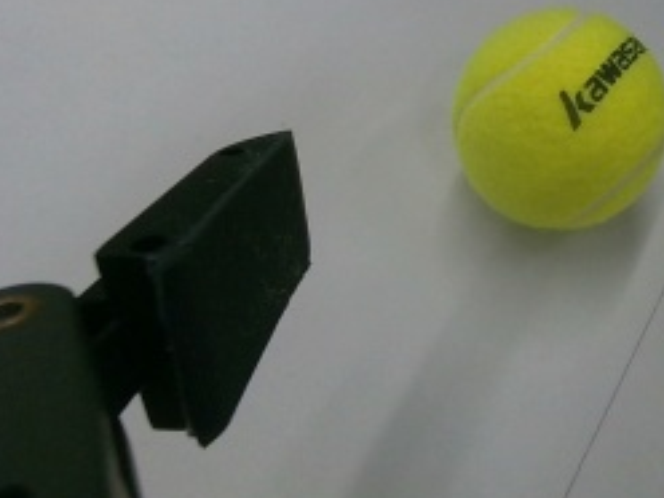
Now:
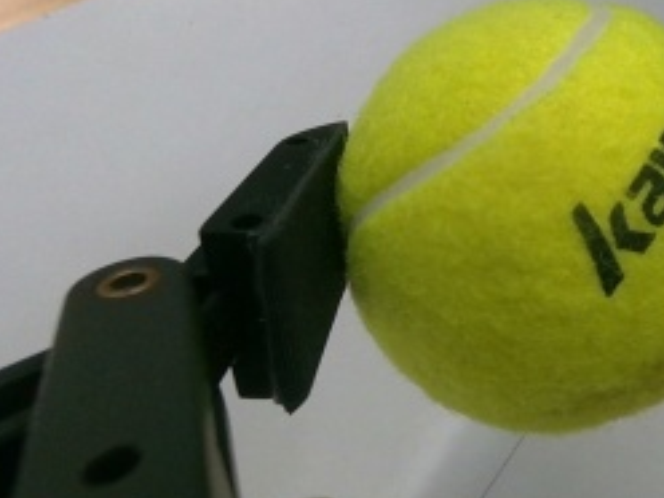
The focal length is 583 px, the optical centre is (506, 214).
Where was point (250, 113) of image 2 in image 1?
[29, 222]
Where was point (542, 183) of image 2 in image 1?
moved
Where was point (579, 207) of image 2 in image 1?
moved
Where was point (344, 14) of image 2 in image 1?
[183, 39]
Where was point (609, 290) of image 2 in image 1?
moved
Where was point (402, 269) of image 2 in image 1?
moved
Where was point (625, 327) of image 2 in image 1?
moved
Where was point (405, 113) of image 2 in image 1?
moved
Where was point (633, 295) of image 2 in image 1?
moved
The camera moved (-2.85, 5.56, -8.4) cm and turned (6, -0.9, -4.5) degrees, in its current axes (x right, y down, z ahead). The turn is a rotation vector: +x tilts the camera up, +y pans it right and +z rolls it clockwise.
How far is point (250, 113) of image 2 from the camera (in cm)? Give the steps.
In image 1: (29, 222)
Lens distortion: small
Without the rotation = (29, 222) rotated by (-6, 0.9, 4.5) degrees = (41, 246)
Shift in x = 41 - 250 = -209 px
Pixels from centre = 41 - 506 = -465 px
Depth = (focal length * move right - pixels from centre * move ahead) / shift = (583 * (-2.85) - (-465) * (-8.4)) / (-209) = (-1661.55 - 3906) / (-209) = -5567.55 / (-209) = 26.6 cm
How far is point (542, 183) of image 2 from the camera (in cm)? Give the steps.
In image 1: it moved, so can't triangulate
Depth by eye ≈ 7.4 cm
